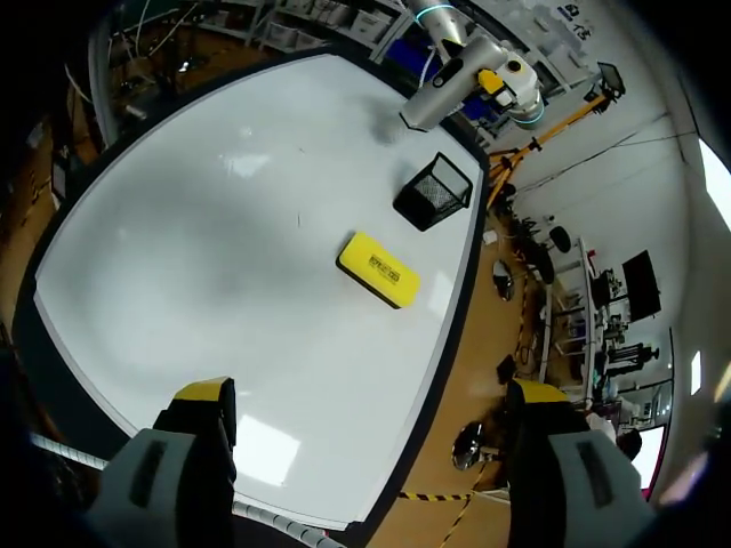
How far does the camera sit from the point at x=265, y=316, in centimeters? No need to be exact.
24 centimeters
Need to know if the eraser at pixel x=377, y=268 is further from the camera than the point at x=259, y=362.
yep
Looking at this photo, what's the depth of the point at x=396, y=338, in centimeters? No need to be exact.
31 centimeters
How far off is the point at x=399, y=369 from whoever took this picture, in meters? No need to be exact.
0.30 meters
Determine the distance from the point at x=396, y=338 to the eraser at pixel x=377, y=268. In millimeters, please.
97 millimeters
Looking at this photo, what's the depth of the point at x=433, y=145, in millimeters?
511 millimeters
